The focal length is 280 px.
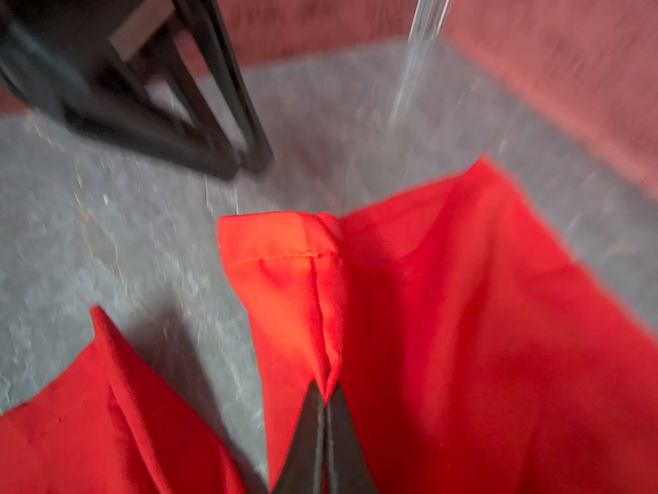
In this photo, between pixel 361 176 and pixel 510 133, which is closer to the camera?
pixel 361 176

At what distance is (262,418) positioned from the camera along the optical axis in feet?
0.550

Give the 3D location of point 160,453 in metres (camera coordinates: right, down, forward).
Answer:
(-0.082, 0.095, 0.135)

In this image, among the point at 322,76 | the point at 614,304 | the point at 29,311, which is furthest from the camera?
the point at 322,76

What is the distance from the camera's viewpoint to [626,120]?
0.313 meters

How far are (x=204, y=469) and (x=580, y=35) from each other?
51.8 cm

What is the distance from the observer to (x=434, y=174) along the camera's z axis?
0.288 meters

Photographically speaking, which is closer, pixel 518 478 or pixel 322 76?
pixel 518 478

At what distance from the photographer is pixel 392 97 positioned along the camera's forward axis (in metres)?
0.355

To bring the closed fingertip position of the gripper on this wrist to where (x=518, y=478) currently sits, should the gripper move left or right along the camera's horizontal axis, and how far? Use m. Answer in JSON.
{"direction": "right", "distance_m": 0.109}

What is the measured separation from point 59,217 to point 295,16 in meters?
0.384

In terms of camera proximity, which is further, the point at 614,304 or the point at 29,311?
the point at 614,304

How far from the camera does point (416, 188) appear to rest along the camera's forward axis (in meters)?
0.273

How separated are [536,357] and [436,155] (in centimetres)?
19.7

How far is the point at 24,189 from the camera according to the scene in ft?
0.784

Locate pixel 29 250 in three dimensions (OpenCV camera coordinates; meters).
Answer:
(-0.237, 0.002, 0.210)

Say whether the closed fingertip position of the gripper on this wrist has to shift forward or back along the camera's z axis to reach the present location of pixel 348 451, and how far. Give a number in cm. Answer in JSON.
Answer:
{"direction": "back", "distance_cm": 3.0}

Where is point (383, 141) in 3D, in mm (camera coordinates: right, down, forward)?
(61, -111, 310)

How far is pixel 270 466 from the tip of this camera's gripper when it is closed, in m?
0.095

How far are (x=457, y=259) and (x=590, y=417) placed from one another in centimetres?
11.4

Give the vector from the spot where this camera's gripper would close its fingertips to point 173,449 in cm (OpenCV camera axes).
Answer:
(-7.5, 4.8, 4.5)

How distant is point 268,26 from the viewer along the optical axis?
0.390m

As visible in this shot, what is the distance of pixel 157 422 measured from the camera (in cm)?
14.4

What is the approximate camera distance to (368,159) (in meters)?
0.293

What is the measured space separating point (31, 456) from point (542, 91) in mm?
585

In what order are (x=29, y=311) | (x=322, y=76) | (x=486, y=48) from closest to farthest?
1. (x=29, y=311)
2. (x=322, y=76)
3. (x=486, y=48)

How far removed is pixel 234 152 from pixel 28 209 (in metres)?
0.237
